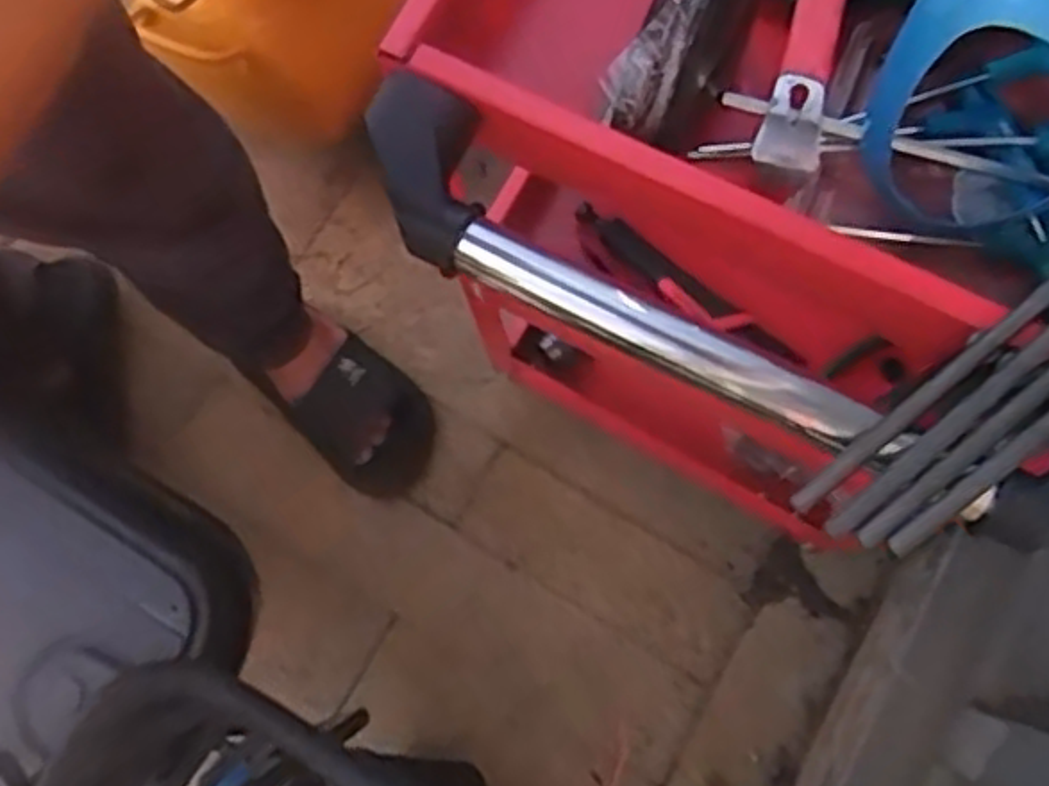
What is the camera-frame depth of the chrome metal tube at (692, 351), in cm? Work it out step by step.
Edge pixels: (459, 242), (860, 434)
True span across the view ≈ 16.5 cm
Apparent span = sqrt((860 - 459)^2 + (434 - 242)^2) = 445 px
Focal length ≈ 1050 px
Depth = focal length * true span / apparent span = 1050 * 16.5 / 445 = 38.9 cm
